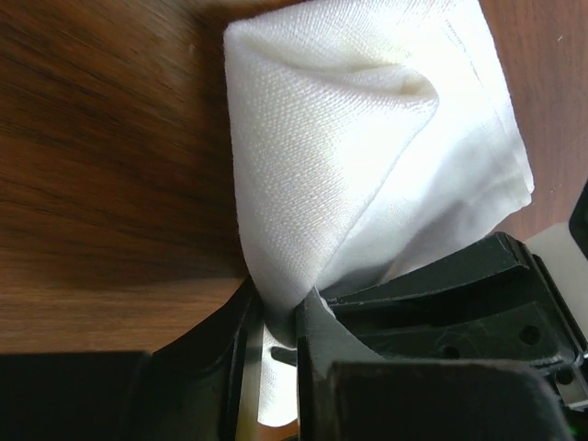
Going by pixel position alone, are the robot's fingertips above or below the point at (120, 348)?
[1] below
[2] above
[2] above
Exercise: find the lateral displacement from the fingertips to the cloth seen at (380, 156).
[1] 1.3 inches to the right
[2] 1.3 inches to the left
[1] 1.3 inches to the right
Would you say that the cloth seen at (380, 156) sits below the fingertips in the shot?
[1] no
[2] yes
[1] no
